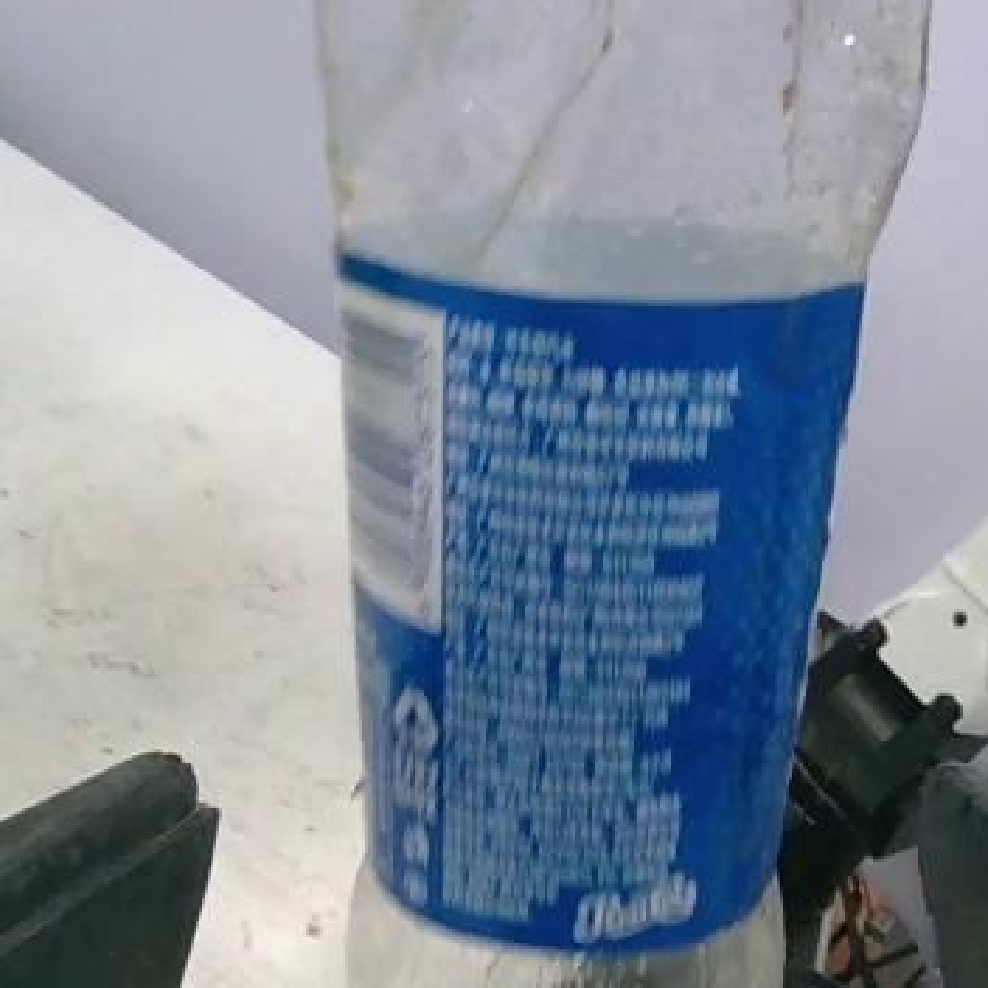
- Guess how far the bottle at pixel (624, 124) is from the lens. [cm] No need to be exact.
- 11 centimetres.
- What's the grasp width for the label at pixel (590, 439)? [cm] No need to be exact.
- 5 centimetres.
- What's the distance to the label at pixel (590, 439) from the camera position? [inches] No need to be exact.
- 5 inches.
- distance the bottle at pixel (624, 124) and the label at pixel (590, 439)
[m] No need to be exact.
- 0.03 metres.
